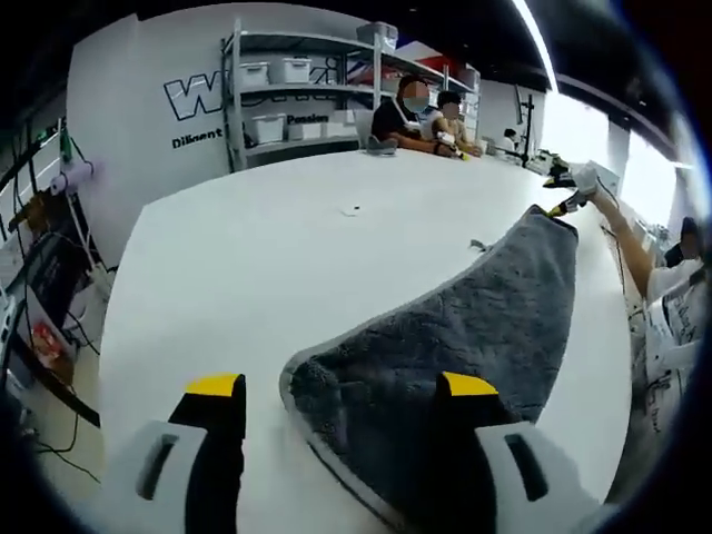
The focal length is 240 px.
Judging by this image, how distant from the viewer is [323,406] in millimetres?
134

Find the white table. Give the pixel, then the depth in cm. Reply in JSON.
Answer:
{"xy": [245, 256], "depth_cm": 31.8}

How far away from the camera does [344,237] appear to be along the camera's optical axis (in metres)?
0.359

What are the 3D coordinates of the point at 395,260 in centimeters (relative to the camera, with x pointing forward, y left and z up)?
(31.0, -6.0, 1.2)

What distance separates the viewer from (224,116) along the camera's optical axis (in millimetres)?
1722

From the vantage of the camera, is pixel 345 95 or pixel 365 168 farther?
pixel 345 95

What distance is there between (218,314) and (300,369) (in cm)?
13.6

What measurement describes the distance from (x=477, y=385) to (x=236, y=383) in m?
0.108

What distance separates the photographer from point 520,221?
392mm

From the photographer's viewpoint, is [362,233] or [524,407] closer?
[524,407]

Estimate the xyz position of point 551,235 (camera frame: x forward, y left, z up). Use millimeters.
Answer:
(347, -413, 71)

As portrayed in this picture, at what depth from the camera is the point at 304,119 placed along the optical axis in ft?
7.438

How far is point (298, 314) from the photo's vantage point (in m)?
0.235

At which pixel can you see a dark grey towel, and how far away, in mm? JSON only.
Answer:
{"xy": [455, 334], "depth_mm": 191}

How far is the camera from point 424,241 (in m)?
0.352

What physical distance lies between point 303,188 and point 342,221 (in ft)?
0.724

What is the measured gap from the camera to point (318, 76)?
207.3 centimetres

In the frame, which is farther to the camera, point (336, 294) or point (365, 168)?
point (365, 168)

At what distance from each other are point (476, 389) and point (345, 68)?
328.8 cm
